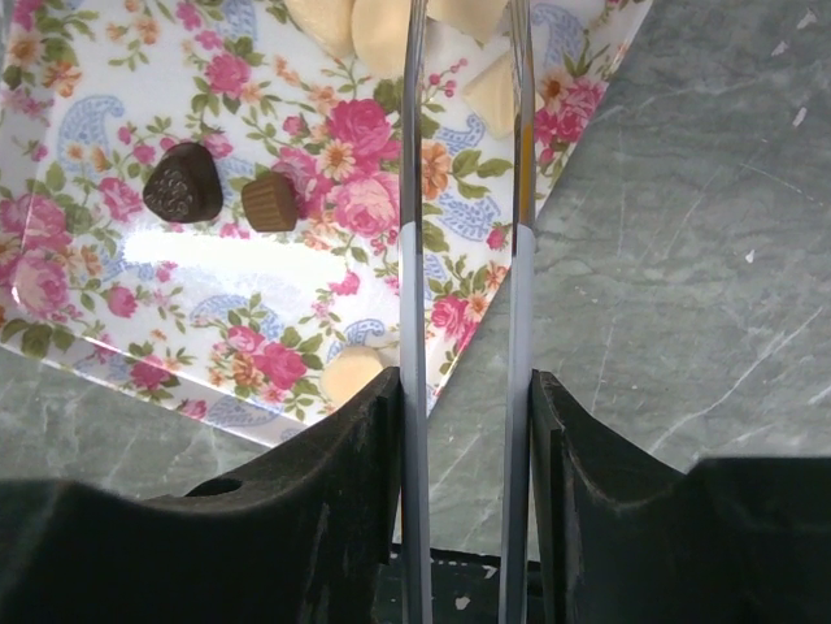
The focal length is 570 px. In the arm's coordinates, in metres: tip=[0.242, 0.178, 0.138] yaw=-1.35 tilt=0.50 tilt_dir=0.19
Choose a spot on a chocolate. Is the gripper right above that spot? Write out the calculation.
Chocolate: pixel (181, 195)
Going straight down, the gripper lands at: (477, 251)
Error right in the picture ~ -0.123 m
Error up in the picture ~ 0.032 m
Picture right, in the arm's axes = (cos(yaw), sin(yaw)) = (cos(-1.35), sin(-1.35)) = (0.219, -0.976)
Picture up, in the arm's axes = (-sin(yaw), cos(yaw)) = (0.976, 0.219)
Move = error right * picture right + error up * picture up = -0.123 * (0.219, -0.976) + 0.032 * (0.976, 0.219) = (0.004, 0.127) m
New position = tip + move = (0.242, 0.178) + (0.004, 0.127) = (0.246, 0.305) m
Length of the move = sqrt(0.004**2 + 0.127**2) = 0.127 m
Lined up (within 0.02 m)? 0.127 >= 0.02, so no
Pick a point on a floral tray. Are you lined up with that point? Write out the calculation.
Floral tray: pixel (200, 315)
Going straight down, the gripper lands at: (477, 251)
Error right in the picture ~ -0.135 m
Error up in the picture ~ -0.029 m
Picture right, in the arm's axes = (cos(yaw), sin(yaw)) = (cos(-1.35), sin(-1.35)) = (0.219, -0.976)
Picture up, in the arm's axes = (-sin(yaw), cos(yaw)) = (0.976, 0.219)
Move = error right * picture right + error up * picture up = -0.135 * (0.219, -0.976) + (-0.029) * (0.976, 0.219) = (-0.058, 0.125) m
New position = tip + move = (0.242, 0.178) + (-0.058, 0.125) = (0.184, 0.303) m
Length of the move = sqrt((-0.058)**2 + 0.125**2) = 0.138 m
Lined up (within 0.02 m)? 0.138 >= 0.02, so no
